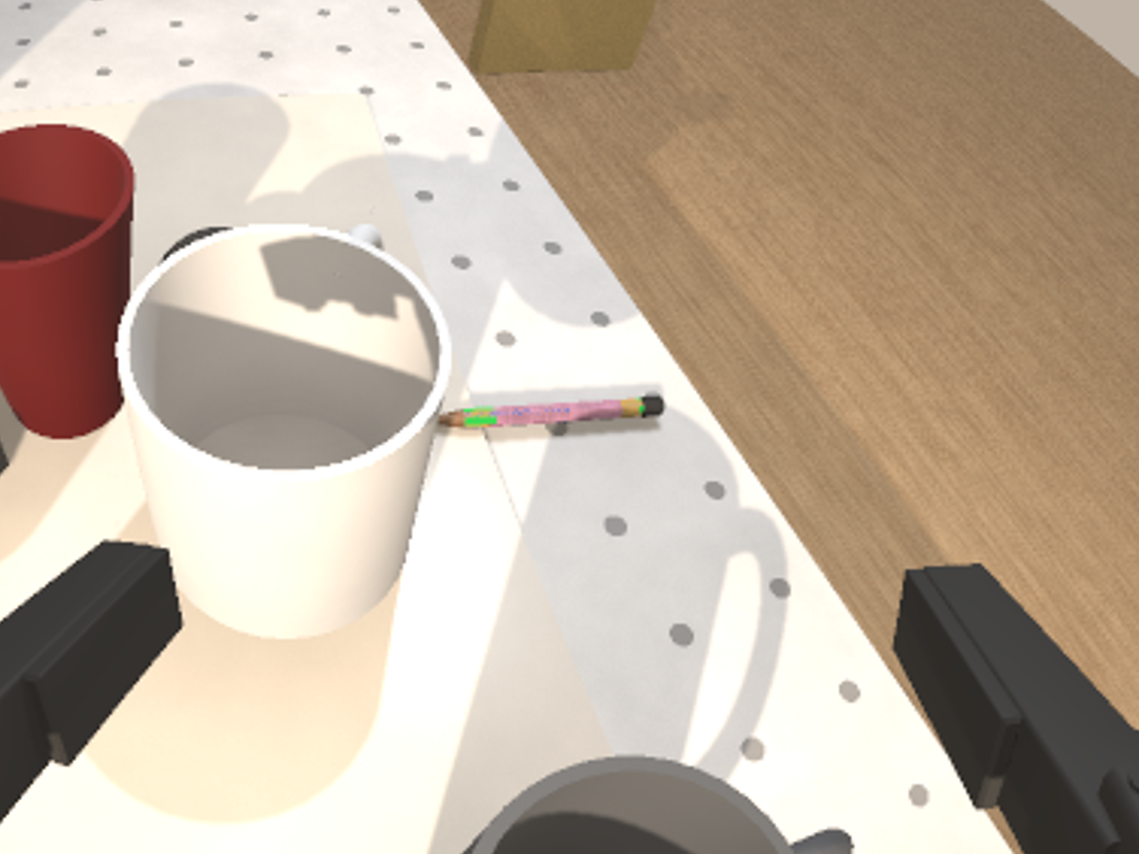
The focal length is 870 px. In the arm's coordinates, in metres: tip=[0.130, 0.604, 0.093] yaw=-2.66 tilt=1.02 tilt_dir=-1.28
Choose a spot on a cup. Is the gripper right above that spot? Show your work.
Cup: pixel (53, 298)
Going straight down, the gripper lands at: (404, 845)
Error right in the image ≈ -0.129 m
Error up in the image ≈ 0.109 m
Image right, in the arm's axes = (cos(yaw), sin(yaw)) = (cos(-2.66), sin(-2.66)) = (-0.886, -0.463)
Image up, in the arm's axes = (-sin(yaw), cos(yaw)) = (0.463, -0.886)
Move = error right × image right + error up × image up = -0.129 × (-0.886, -0.463) + 0.109 × (0.463, -0.886) = (0.165, -0.037) m
New position = tip + move = (0.130, 0.604) + (0.165, -0.037) = (0.295, 0.567) m
Distance to move = √(0.165² + (-0.037)²) = 0.169 m
Lined up (within 0.02 m)? 0.169 ≥ 0.02, so no
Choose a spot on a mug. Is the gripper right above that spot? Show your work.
Mug: pixel (283, 392)
Going straight down, the gripper lands at: (404, 845)
Error right in the image ≈ -0.065 m
Error up in the image ≈ 0.142 m
Image right, in the arm's axes = (cos(yaw), sin(yaw)) = (cos(-2.66), sin(-2.66)) = (-0.886, -0.463)
Image up, in the arm's axes = (-sin(yaw), cos(yaw)) = (0.463, -0.886)
Move = error right × image right + error up × image up = -0.065 × (-0.886, -0.463) + 0.142 × (0.463, -0.886) = (0.123, -0.096) m
New position = tip + move = (0.130, 0.604) + (0.123, -0.096) = (0.253, 0.508) m
Distance to move = √(0.123² + (-0.096)²) = 0.156 m
Lined up (within 0.02 m)? 0.156 ≥ 0.02, so no
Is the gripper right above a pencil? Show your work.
Pencil: pixel (552, 413)
Going straight down, the gripper lands at: (404, 845)
Error right in the image ≈ 0.035 m
Error up in the image ≈ 0.167 m
Image right, in the arm's axes = (cos(yaw), sin(yaw)) = (cos(-2.66), sin(-2.66)) = (-0.886, -0.463)
Image up, in the arm's axes = (-sin(yaw), cos(yaw)) = (0.463, -0.886)
Move = error right × image right + error up × image up = 0.035 × (-0.886, -0.463) + 0.167 × (0.463, -0.886) = (0.046, -0.164) m
New position = tip + move = (0.130, 0.604) + (0.046, -0.164) = (0.176, 0.440) m
Distance to move = √(0.046² + (-0.164)²) = 0.170 m
Lined up (within 0.02 m)? 0.170 ≥ 0.02, so no
